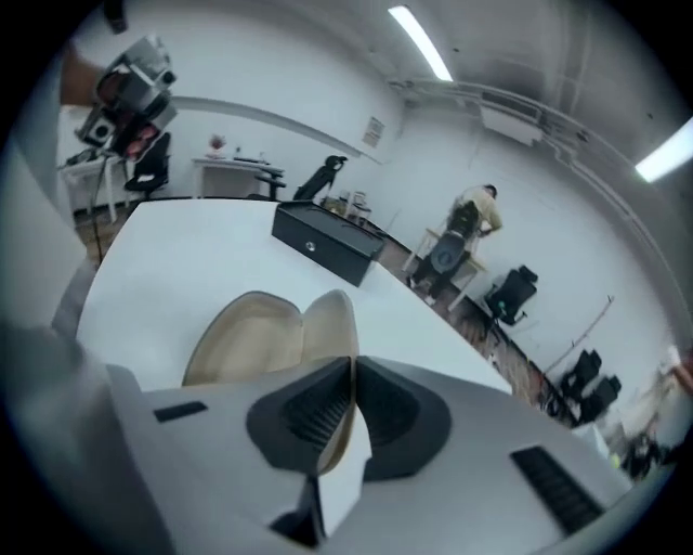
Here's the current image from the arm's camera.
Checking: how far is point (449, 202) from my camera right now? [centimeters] ~256.6cm.
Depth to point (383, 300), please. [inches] ~13.0in.
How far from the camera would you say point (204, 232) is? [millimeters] ~270mm.
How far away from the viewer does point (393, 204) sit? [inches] ~131.6in.
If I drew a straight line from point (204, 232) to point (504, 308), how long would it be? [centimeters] ~285.4cm.
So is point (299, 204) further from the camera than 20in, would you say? No.
